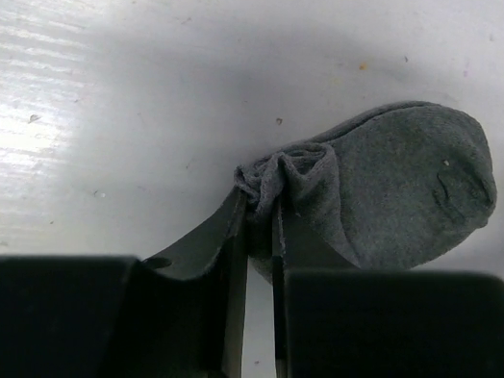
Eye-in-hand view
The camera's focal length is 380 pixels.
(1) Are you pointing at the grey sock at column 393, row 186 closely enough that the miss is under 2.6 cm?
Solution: No.
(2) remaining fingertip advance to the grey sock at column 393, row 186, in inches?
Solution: 0.7
